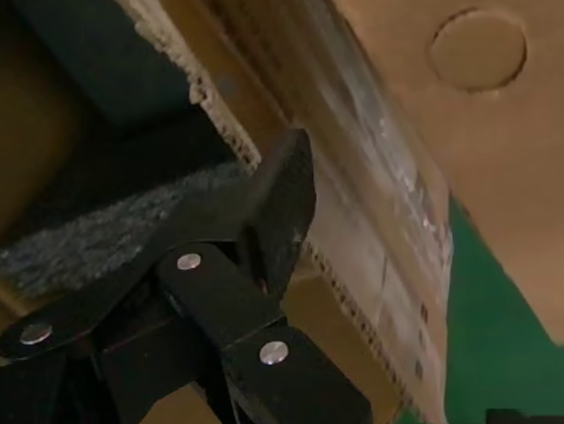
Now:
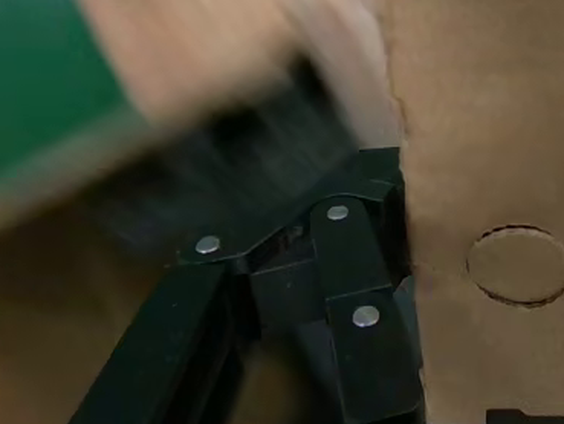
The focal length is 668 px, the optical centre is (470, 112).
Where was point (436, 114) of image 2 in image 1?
moved
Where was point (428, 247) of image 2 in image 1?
moved
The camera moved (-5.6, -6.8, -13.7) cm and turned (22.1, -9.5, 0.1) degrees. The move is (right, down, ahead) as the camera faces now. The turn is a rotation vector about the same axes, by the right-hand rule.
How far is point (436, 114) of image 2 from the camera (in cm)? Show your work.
In image 1: it moved, so can't triangulate
Estimated depth ≈ 12.2 cm
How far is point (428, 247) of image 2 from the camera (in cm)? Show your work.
In image 1: it moved, so can't triangulate
Estimated depth ≈ 13.2 cm
